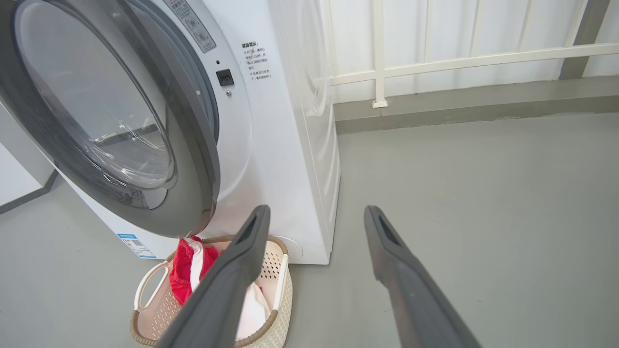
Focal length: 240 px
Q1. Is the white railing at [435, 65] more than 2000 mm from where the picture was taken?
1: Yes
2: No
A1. 2

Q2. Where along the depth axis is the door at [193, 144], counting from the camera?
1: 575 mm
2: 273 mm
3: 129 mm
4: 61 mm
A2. 2

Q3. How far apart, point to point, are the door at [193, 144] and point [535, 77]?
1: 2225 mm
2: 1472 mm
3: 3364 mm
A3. 2

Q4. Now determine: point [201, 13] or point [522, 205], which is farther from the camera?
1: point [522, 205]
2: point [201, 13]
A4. 1

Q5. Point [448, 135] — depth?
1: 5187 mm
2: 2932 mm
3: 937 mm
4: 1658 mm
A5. 3

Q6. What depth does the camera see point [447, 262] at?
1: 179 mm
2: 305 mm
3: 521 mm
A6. 3

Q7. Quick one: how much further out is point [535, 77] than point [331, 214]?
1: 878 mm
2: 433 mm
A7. 2

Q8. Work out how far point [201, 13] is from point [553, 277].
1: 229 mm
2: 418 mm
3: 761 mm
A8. 3

